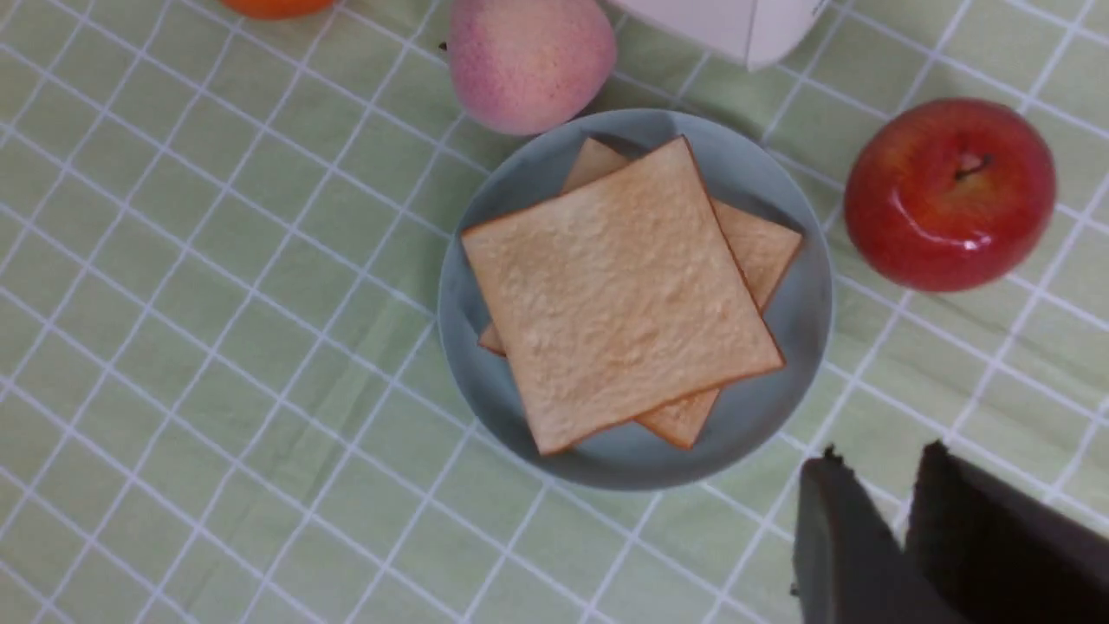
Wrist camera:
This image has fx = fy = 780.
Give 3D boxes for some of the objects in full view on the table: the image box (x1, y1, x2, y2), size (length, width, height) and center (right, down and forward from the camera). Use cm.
red apple: [844, 98, 1056, 292]; [7.3, 6.8, 7.3]; [16.2, -4.3, 33.4] cm

